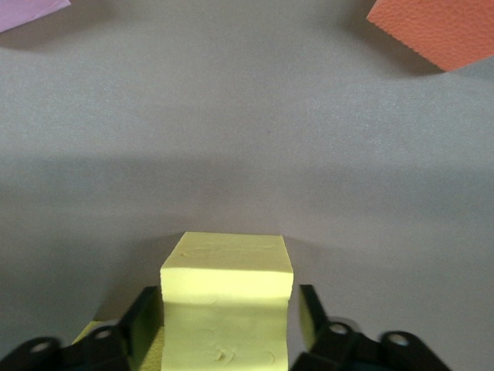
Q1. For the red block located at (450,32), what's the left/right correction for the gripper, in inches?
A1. 4.3 inches to the right to line up with the red block located at (450,32).

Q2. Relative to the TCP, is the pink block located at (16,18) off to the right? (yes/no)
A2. no

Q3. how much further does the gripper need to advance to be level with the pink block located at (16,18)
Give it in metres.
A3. About 0.025 metres, forward only.

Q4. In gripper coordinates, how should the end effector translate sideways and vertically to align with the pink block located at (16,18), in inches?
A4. The alignment correction needed for the pink block located at (16,18) in the gripper's own frame is 4.8 inches to the left and 6.1 inches up.

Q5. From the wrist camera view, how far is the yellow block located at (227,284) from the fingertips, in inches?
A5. 1.5 inches from the fingertips.

